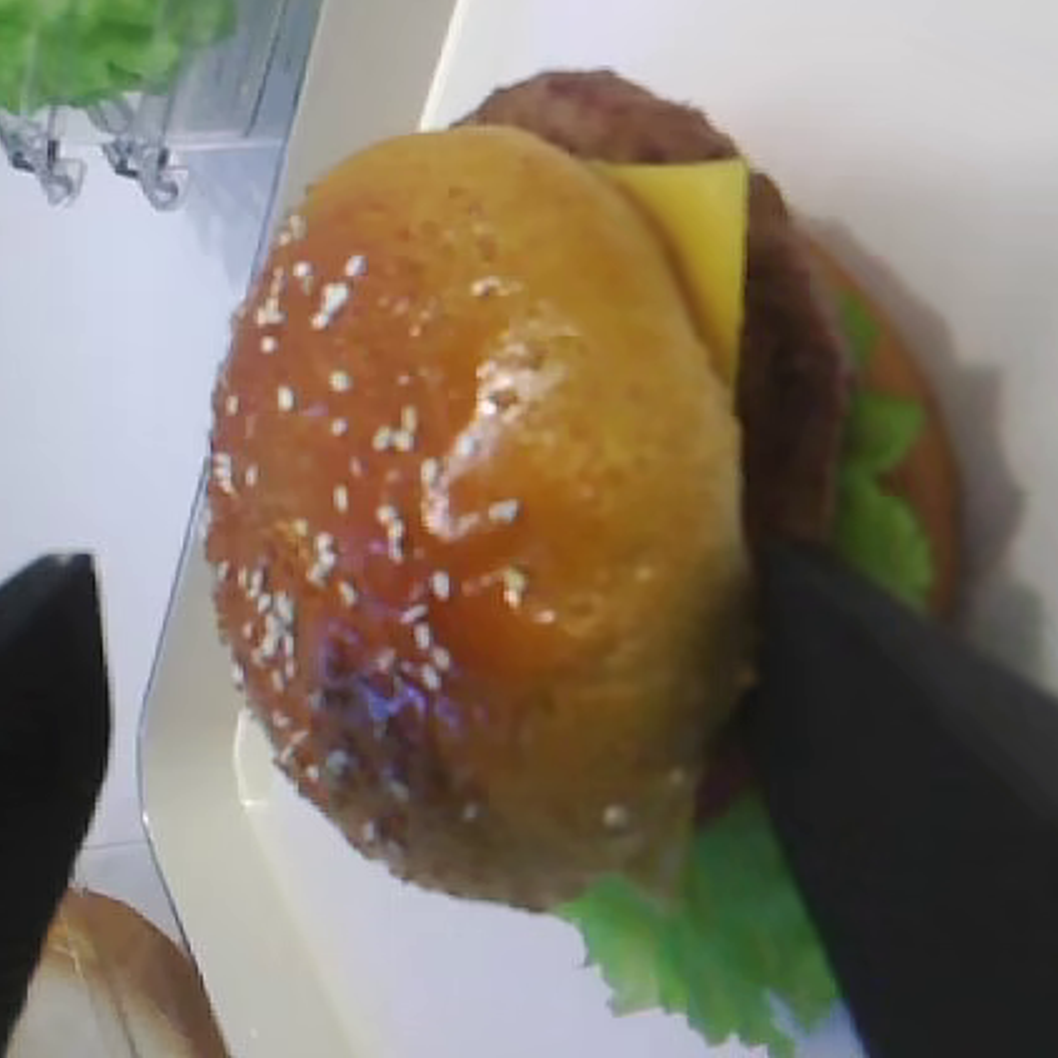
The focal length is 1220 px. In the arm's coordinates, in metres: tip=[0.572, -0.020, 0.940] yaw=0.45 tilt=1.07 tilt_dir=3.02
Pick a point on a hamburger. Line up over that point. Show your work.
Hamburger: at (485, 507)
Spot straight below the gripper: (421, 682)
Error right in the image ≈ 0.013 m
Error up in the image ≈ 0.017 m
Image right, in the arm's axes = (cos(yaw), sin(yaw)) = (cos(0.45), sin(0.45)) = (0.900, 0.435)
Image up, in the arm's axes = (-sin(yaw), cos(yaw)) = (-0.435, 0.900)
Move = error right × image right + error up × image up = 0.013 × (0.900, 0.435) + 0.017 × (-0.435, 0.900) = (0.004, 0.021) m
New position = tip + move = (0.572, -0.020) + (0.004, 0.021) = (0.576, 0.001) m
Distance to move = √(0.004² + 0.021²) = 0.021 m
Lined up already (within 0.02 m)? 0.021 ≥ 0.02, so no
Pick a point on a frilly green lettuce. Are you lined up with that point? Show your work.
Frilly green lettuce: at (723, 936)
Spot straight below the gripper: (421, 682)
Error right in the image ≈ -0.018 m, after correcting for the viewing angle (in raw pixels, the point is right of the landing spot)
Error up in the image ≈ -0.038 m
Image right, in the arm's axes = (cos(yaw), sin(yaw)) = (cos(0.45), sin(0.45)) = (0.900, 0.435)
Image up, in the arm's axes = (-sin(yaw), cos(yaw)) = (-0.435, 0.900)
Move = error right × image right + error up × image up = -0.018 × (0.900, 0.435) + (-0.038) × (-0.435, 0.900) = (0.000, -0.042) m
New position = tip + move = (0.572, -0.020) + (0.000, -0.042) = (0.572, -0.062) m
Distance to move = √(0.000² + (-0.042)²) = 0.042 m
Lined up (within 0.02 m)? 0.042 ≥ 0.02, so no
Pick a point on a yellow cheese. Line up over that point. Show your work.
Yellow cheese: at (703, 241)
Spot straight below the gripper: (421, 682)
Error right in the image ≈ 0.016 m
Error up in the image ≈ 0.044 m
Image right, in the arm's axes = (cos(yaw), sin(yaw)) = (cos(0.45), sin(0.45)) = (0.900, 0.435)
Image up, in the arm's axes = (-sin(yaw), cos(yaw)) = (-0.435, 0.900)
Move = error right × image right + error up × image up = 0.016 × (0.900, 0.435) + 0.044 × (-0.435, 0.900) = (-0.005, 0.047) m
New position = tip + move = (0.572, -0.020) + (-0.005, 0.047) = (0.567, 0.027) m
Distance to move = √((-0.005)² + 0.047²) = 0.047 m
Lined up already (within 0.02 m)? 0.047 ≥ 0.02, so no
